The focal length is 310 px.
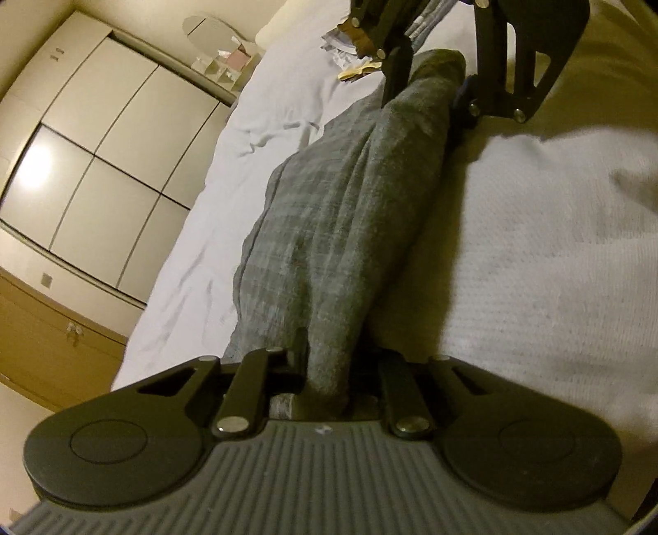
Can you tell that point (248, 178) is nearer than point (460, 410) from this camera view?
No

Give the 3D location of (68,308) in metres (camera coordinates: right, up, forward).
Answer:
(-1.681, -0.274, 1.411)

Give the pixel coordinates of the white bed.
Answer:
[535,255]

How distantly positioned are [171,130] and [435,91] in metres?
2.236

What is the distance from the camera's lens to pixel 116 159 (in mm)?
1607

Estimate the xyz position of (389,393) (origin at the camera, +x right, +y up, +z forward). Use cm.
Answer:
(1.6, -3.3, 7.4)

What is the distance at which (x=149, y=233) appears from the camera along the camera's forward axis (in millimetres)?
1792

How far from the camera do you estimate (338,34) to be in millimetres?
418

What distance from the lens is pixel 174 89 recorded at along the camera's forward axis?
1782mm

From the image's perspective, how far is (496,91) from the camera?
4.39 inches

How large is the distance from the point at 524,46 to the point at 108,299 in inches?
84.99

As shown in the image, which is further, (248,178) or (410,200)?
(248,178)

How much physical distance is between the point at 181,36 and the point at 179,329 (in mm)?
2118

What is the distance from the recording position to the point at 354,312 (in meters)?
0.108

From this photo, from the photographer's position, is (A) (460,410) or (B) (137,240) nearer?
(A) (460,410)

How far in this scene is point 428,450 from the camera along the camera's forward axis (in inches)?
2.10

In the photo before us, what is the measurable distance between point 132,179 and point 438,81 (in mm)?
2143

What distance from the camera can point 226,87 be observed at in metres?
1.874
